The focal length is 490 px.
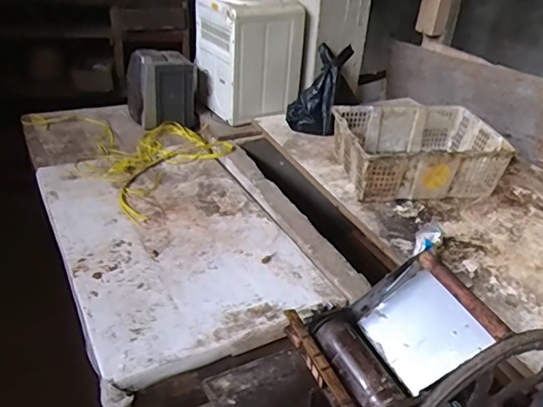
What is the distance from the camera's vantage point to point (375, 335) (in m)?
0.718

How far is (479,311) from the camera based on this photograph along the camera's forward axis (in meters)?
0.622

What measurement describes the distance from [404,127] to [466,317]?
107.3 centimetres

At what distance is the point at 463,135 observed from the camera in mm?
1643

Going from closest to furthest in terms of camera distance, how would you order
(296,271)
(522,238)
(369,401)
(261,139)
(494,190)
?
(369,401)
(296,271)
(522,238)
(494,190)
(261,139)

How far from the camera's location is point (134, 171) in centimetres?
153.0

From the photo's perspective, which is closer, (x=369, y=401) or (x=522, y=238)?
(x=369, y=401)

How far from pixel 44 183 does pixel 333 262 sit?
870mm

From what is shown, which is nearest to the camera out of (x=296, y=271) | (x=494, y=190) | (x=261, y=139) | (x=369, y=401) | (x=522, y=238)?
(x=369, y=401)

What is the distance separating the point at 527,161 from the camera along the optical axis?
1.694 metres

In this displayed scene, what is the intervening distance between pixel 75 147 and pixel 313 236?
2.940 ft

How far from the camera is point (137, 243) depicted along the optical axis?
1232 millimetres

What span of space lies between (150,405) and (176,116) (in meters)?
1.224

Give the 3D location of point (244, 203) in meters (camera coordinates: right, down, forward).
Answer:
(-0.079, 0.001, 1.442)

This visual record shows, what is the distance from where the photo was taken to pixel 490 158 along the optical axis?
55.04 inches

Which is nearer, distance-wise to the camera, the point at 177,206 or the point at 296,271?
the point at 296,271

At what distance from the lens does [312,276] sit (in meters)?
1.181

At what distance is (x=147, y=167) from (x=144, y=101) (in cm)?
33.9

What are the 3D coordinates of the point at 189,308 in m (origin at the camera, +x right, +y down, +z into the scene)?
(-0.180, 0.229, 1.064)

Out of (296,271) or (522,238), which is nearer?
(296,271)

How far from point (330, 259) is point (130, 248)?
0.504m

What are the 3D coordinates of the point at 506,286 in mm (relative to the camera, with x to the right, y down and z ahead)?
(547, 193, 1133)

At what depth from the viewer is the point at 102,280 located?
1.118 meters
